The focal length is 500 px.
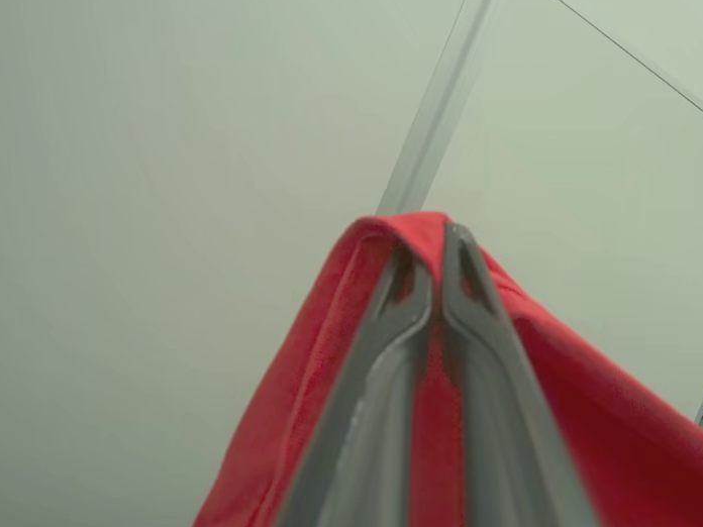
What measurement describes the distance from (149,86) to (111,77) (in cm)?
3.9

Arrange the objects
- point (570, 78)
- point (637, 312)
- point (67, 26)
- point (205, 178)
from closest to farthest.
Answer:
point (67, 26) → point (205, 178) → point (570, 78) → point (637, 312)

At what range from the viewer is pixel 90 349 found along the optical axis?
2.133ft

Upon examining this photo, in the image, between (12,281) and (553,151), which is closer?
(12,281)

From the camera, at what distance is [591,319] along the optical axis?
0.964 metres

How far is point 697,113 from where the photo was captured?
919 millimetres

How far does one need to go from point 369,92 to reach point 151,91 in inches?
10.87

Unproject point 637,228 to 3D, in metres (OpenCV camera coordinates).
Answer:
(0.585, -0.068, 0.944)

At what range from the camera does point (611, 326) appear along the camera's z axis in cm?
99.4

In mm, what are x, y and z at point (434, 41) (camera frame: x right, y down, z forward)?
(122, -329, 700)

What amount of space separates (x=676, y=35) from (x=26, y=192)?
1.073 metres

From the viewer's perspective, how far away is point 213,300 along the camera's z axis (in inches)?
27.15

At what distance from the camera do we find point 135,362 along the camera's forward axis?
0.675 metres

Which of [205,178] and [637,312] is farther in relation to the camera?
[637,312]

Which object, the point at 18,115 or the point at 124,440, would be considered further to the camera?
the point at 124,440

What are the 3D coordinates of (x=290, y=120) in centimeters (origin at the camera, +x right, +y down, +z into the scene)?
(-8.0, -19.0, 65.7)

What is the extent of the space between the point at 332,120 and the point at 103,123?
0.896ft

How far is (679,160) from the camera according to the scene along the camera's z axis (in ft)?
3.064

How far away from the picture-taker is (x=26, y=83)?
21.35 inches

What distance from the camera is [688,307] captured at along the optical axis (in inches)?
42.23

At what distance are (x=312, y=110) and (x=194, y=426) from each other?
461mm

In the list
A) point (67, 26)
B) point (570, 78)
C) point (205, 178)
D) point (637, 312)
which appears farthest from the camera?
point (637, 312)

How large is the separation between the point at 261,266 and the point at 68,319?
0.229 meters
